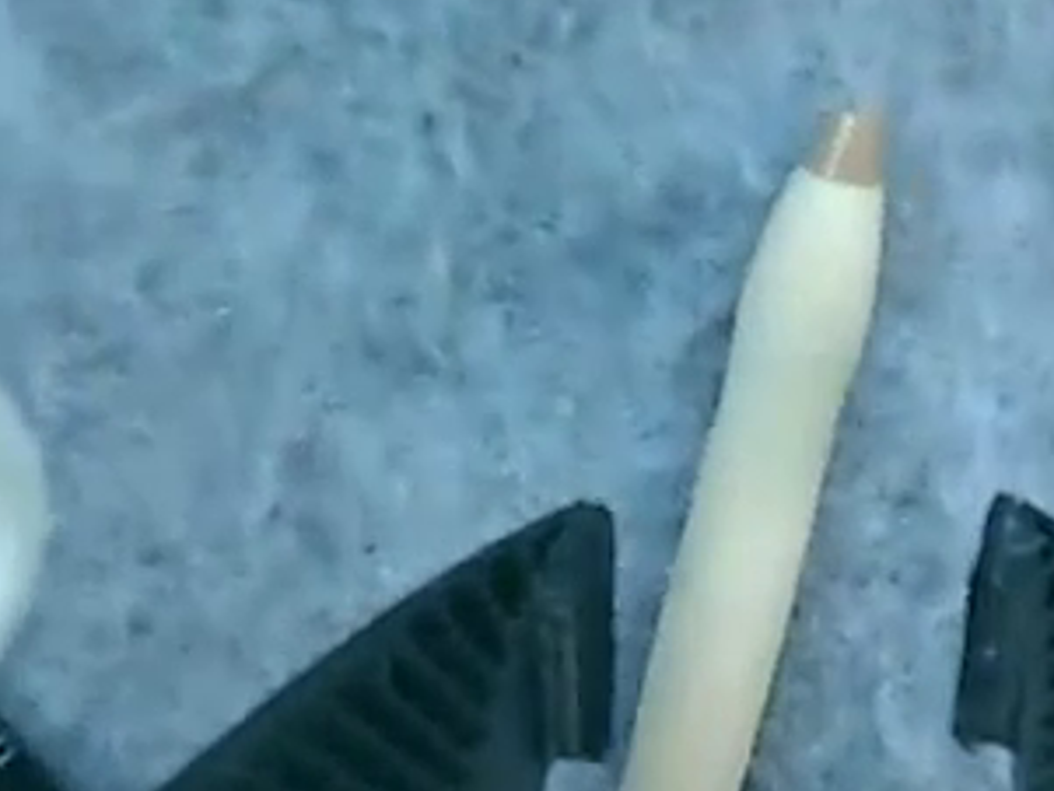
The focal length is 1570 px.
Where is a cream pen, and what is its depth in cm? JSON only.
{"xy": [782, 344], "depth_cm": 13.2}
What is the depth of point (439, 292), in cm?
14.1
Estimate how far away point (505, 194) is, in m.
0.138
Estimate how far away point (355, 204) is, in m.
0.140
